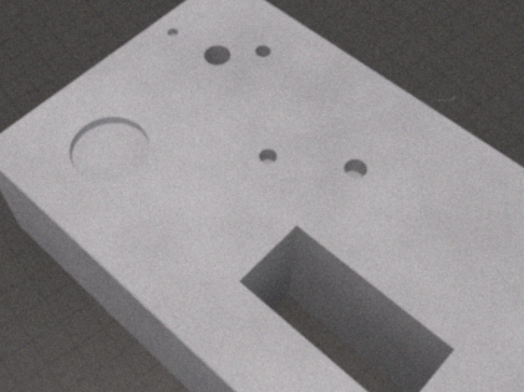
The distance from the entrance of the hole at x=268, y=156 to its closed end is 0.6 centimeters.
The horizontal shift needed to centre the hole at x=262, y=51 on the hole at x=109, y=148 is 7.2 centimeters.
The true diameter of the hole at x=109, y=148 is 2.8 centimeters.
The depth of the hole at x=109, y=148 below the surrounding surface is 0.4 centimeters.
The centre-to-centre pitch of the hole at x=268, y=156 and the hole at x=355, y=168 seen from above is 3.1 centimeters.
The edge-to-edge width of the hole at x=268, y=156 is 0.6 centimeters.
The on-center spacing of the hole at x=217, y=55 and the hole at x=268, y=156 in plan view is 5.2 centimeters.
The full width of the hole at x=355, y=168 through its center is 0.8 centimeters.
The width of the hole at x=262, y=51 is 0.6 centimeters.
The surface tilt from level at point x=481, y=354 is 0 deg.
